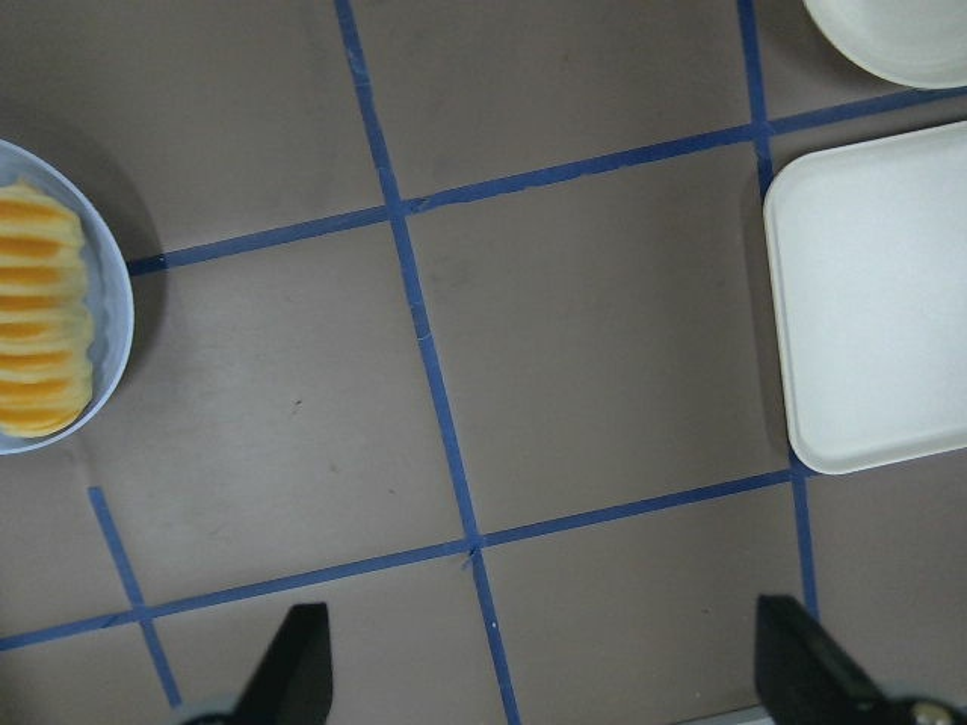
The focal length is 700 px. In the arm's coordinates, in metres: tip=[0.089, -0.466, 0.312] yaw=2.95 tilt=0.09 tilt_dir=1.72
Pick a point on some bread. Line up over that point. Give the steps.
Bread: at (38, 308)
Where the gripper would land: (491, 363)
Gap right in the image ~ -0.269 m
Gap up in the image ~ 0.047 m
Image right, in the arm's axes = (cos(yaw), sin(yaw)) = (cos(2.95), sin(2.95)) = (-0.982, 0.190)
Image up, in the arm's axes = (-sin(yaw), cos(yaw)) = (-0.190, -0.982)
Move = gap right * image right + gap up * image up = -0.269 * (-0.982, 0.190) + 0.047 * (-0.190, -0.982) = (0.255, -0.097) m
Goal = tip + move = (0.089, -0.466) + (0.255, -0.097) = (0.344, -0.563) m
Length of the move = sqrt(0.255**2 + (-0.097)**2) = 0.273 m
Already lined up (within 0.02 m)? 0.273 >= 0.02, so no
